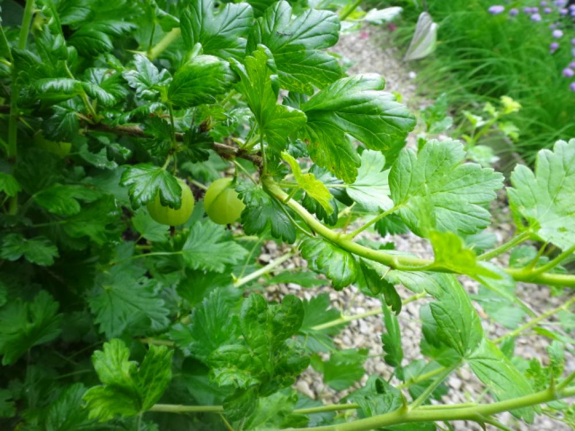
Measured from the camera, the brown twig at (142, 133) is 11.1 inches away.
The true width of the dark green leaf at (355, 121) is 1.6 inches.
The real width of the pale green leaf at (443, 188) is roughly 1.6 inches.
